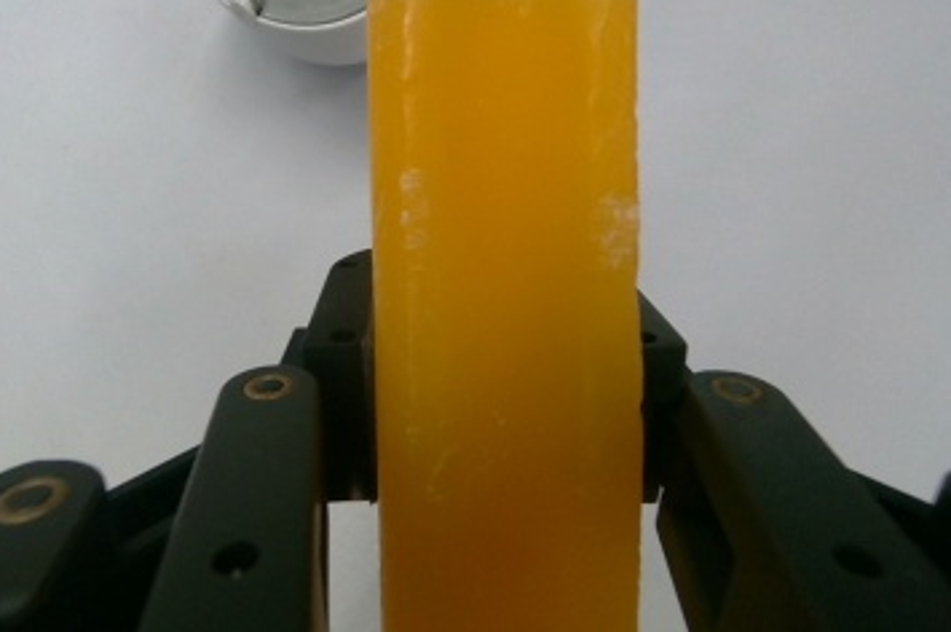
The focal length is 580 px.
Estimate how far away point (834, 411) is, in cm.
20.7
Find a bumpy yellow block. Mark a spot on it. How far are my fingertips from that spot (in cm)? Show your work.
Where the fingertips would meet: at (457, 288), depth: about 10.8 cm
Bumpy yellow block: at (499, 65), depth: about 7.0 cm
Forward = object depth - fingertip depth = 7.0 - 10.8 = -3.8 cm
Right of the fingertips: about 0.4 cm
Down from the fingertips: about -2.5 cm
Distance = sqrt(forward^2 + right^2 + down^2) = sqrt((-3.8)^2 + 0.4^2 + (-2.5)^2) = 4.6 cm
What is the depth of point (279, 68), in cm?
22.7
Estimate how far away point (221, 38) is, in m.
0.23
